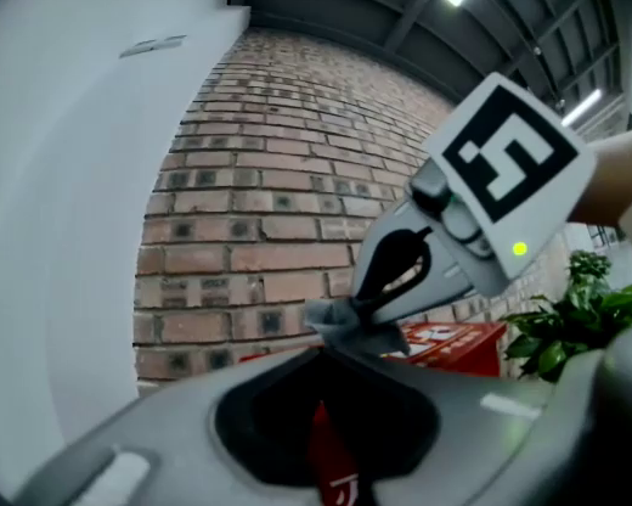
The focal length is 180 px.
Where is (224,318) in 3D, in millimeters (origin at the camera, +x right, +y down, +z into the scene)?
(-155, 110, 280)

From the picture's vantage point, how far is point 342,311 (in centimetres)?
15.6

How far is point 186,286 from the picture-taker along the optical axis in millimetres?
276

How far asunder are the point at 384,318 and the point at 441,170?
11.9 cm

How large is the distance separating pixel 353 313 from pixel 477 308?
59.6 cm

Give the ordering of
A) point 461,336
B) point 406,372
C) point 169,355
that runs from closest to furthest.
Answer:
1. point 406,372
2. point 461,336
3. point 169,355

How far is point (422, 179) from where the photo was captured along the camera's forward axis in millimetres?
101

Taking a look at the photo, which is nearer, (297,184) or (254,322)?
(254,322)

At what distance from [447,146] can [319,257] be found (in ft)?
0.982

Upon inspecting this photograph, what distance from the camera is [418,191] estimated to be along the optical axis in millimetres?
103

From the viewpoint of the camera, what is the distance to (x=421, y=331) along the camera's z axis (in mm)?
280

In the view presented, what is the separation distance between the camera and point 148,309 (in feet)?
0.794

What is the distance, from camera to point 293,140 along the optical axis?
0.455m

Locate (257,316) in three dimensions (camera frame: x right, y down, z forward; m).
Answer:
(-0.101, 0.110, 0.297)

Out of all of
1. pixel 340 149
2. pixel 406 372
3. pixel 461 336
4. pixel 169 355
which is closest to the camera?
pixel 406 372

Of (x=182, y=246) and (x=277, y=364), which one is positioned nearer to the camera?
(x=277, y=364)

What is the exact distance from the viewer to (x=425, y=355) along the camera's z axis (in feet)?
0.582

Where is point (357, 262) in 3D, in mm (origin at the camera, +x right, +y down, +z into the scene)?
(40, 9, 173)

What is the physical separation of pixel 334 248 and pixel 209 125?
467 mm

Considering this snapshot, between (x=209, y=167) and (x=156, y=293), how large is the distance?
0.288 metres

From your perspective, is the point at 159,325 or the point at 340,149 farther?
the point at 340,149

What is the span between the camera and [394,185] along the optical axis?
513 millimetres

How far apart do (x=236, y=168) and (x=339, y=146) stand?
30.4 cm
